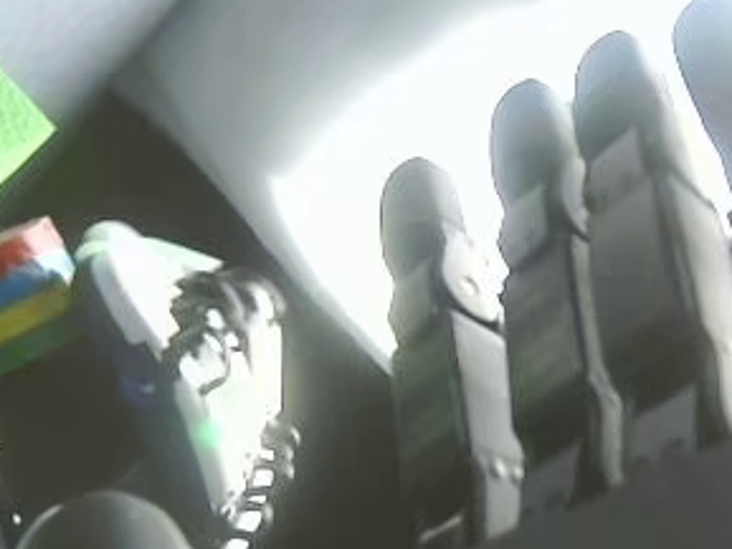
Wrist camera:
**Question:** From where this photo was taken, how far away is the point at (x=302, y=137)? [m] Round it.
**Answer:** 0.57

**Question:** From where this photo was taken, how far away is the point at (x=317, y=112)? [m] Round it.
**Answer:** 0.55

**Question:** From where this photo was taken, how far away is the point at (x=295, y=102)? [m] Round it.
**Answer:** 0.56

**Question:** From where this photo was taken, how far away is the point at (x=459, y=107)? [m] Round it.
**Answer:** 0.51

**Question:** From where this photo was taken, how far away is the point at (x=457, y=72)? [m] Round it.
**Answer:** 0.50

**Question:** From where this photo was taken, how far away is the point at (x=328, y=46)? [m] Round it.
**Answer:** 0.53

